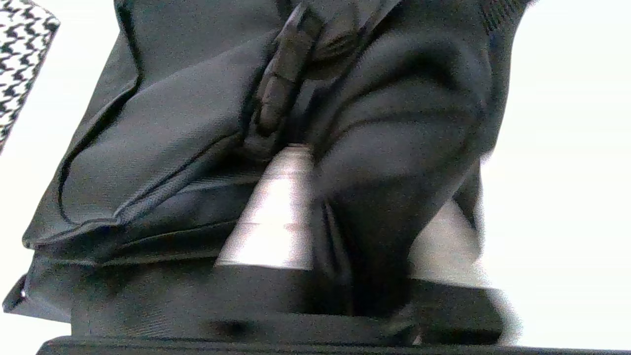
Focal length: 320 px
Along the camera's viewing axis, point column 53, row 98 is 0.36 m out.
The distance from the camera to point column 75, row 81 is 0.36 m.
The distance between the lens and point column 72, row 61 is 0.37 m.
The distance between the camera and point column 32, row 94 comes out to 0.36 m.
distance from point column 72, row 61 to point column 32, row 94 is roughly 0.06 m
Point column 53, row 102 is at a depth of 0.36 m.
